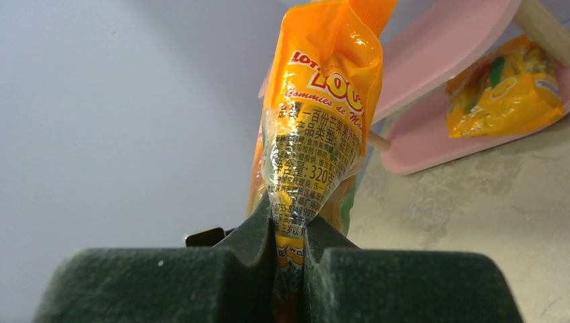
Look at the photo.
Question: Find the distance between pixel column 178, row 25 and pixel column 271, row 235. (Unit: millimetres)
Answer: 726 millimetres.

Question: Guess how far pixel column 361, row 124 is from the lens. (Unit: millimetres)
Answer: 120 millimetres.

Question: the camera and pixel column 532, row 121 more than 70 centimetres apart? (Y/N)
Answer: N.

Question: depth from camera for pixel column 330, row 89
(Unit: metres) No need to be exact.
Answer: 0.11 metres.

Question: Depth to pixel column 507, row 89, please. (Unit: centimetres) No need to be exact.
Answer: 39 centimetres.

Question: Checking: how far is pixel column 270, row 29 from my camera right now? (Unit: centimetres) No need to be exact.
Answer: 75 centimetres.

